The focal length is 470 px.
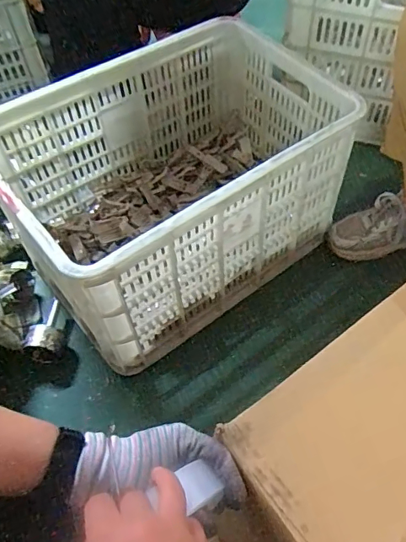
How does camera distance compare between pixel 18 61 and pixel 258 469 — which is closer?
pixel 258 469

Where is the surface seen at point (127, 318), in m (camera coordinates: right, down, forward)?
(-0.111, 0.072, 0.722)

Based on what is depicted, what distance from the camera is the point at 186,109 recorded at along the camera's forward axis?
993mm

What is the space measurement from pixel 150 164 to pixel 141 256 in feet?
1.51

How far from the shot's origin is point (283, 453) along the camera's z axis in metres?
0.40

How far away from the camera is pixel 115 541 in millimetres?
272

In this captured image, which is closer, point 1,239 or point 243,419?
point 243,419

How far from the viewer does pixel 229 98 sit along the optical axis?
101.8cm

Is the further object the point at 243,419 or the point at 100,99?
the point at 100,99

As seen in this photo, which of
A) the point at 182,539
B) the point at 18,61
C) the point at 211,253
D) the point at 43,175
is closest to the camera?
the point at 182,539

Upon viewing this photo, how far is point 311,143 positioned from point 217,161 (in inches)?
15.24

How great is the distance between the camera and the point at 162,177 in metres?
1.01

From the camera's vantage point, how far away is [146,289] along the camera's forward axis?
703mm

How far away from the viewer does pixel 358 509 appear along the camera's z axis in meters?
0.38

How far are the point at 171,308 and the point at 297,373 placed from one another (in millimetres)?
337

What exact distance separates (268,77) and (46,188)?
47.2 centimetres

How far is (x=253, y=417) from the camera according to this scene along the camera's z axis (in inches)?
16.57

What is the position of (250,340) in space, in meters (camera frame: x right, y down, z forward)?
(0.089, 0.129, 0.856)

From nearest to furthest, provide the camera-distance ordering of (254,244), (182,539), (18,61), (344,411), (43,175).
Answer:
(182,539), (344,411), (254,244), (43,175), (18,61)

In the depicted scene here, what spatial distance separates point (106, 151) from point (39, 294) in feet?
1.01

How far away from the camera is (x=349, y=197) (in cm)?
108.9

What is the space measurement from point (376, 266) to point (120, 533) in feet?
2.62

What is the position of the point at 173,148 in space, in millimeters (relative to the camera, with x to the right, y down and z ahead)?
(-60, -260, 1045)
